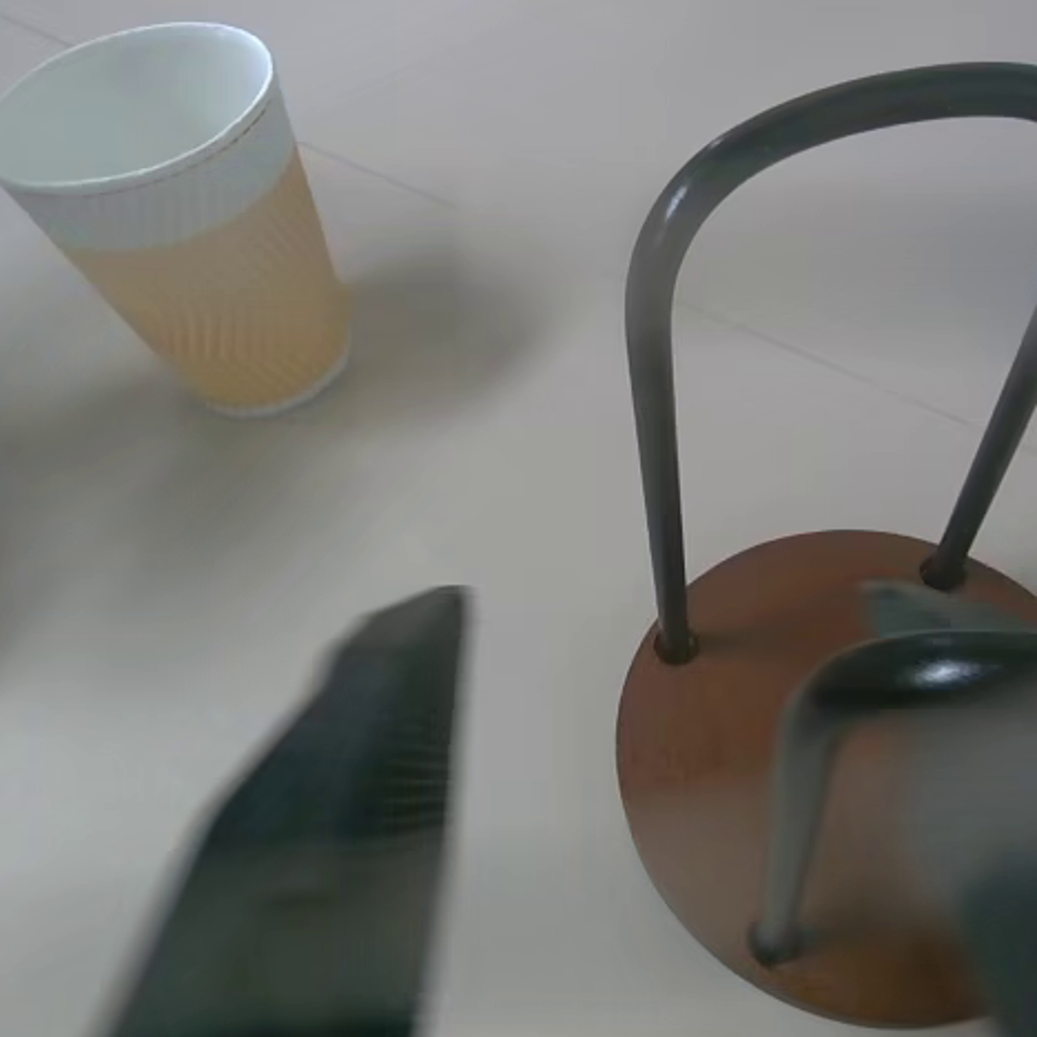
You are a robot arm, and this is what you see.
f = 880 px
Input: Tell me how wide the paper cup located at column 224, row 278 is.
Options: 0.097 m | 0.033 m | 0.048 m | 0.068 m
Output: 0.068 m
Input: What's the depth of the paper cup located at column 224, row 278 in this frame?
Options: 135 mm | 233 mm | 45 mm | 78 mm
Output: 233 mm
